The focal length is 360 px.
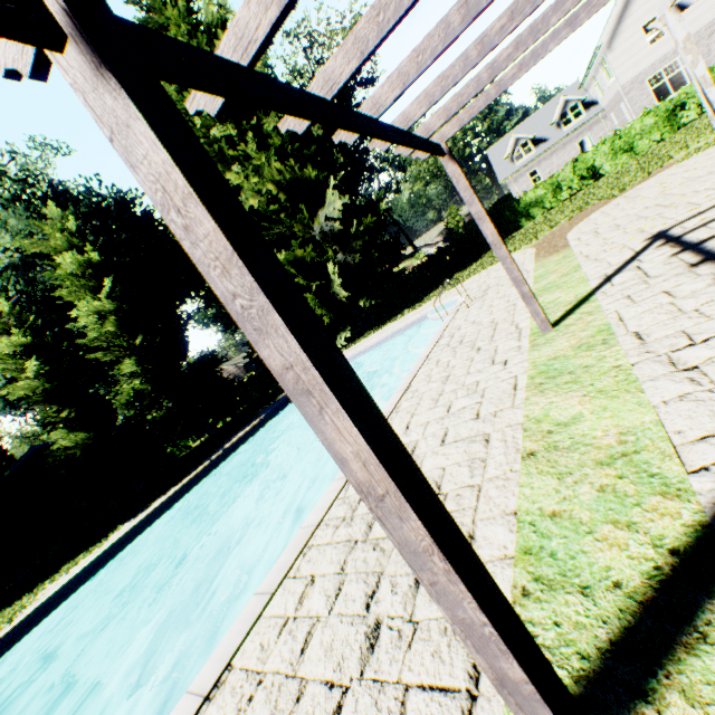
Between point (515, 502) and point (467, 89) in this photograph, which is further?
point (467, 89)

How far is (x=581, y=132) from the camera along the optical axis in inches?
1416

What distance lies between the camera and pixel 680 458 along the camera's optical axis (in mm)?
2176

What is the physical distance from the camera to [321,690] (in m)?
2.22

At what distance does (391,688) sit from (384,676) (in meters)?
0.09

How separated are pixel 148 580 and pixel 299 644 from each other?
11.2 meters

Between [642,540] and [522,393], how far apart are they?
88.6 inches

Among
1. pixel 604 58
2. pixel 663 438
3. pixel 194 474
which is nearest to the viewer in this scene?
pixel 663 438

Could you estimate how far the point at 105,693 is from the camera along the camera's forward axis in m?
8.92

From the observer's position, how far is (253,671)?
2701 mm

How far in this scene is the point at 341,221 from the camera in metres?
22.1

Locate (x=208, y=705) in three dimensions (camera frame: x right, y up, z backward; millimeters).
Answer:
(-1113, -2597, -2668)

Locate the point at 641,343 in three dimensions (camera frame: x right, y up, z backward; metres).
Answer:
(2.80, 0.14, -3.53)

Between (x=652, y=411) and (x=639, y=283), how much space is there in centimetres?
306

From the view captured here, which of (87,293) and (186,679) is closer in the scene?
(186,679)

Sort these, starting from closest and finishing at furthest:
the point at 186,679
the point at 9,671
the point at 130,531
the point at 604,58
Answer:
the point at 186,679
the point at 9,671
the point at 130,531
the point at 604,58

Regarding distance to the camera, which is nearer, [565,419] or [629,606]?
[629,606]

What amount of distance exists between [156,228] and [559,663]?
44.9 m

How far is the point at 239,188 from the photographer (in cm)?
2264

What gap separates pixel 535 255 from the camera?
11.7 meters

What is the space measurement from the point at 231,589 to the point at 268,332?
429 inches

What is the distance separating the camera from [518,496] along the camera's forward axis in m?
2.70

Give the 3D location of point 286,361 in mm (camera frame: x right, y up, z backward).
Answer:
(-218, -12, -1099)
